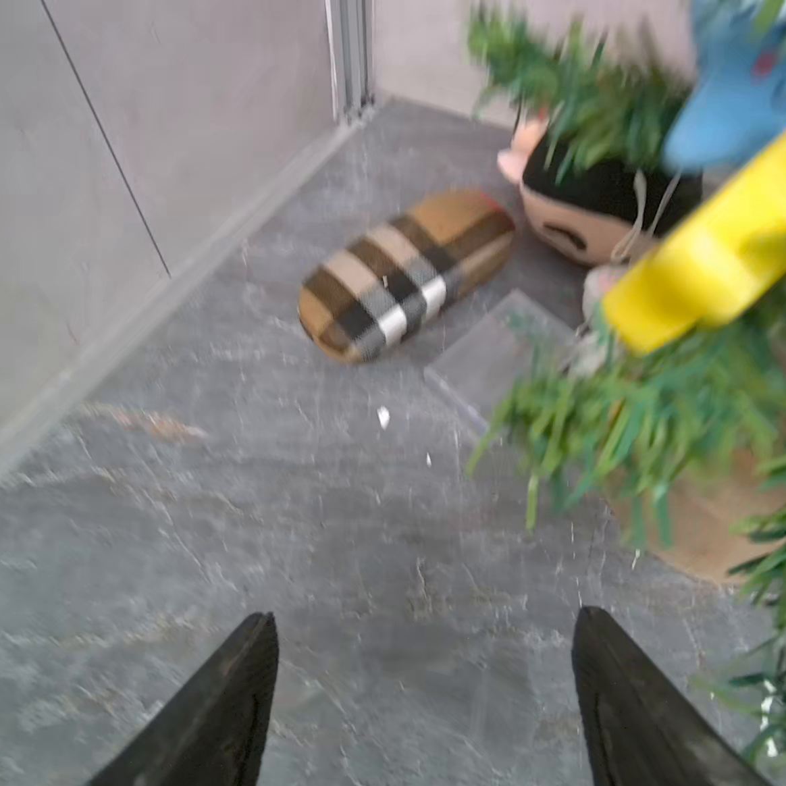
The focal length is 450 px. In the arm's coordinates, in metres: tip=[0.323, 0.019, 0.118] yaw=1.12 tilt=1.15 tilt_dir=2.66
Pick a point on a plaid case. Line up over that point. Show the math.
Plaid case: at (387, 282)
Spot straight below the gripper: (408, 706)
Offset right in the image ≈ -0.017 m
Offset up in the image ≈ 0.184 m
Image right, in the arm's axes = (cos(yaw), sin(yaw)) = (cos(1.12), sin(1.12)) = (0.436, 0.900)
Image up, in the arm's axes = (-sin(yaw), cos(yaw)) = (-0.900, 0.436)
Move = offset right × image right + offset up × image up = -0.017 × (0.436, 0.900) + 0.184 × (-0.900, 0.436) = (-0.173, 0.065) m
Goal = tip + move = (0.323, 0.019) + (-0.173, 0.065) = (0.150, 0.084) m
Distance to move = √((-0.173)² + 0.065²) = 0.185 m
Lined up before moving (within 0.02 m)? 0.185 ≥ 0.02, so no
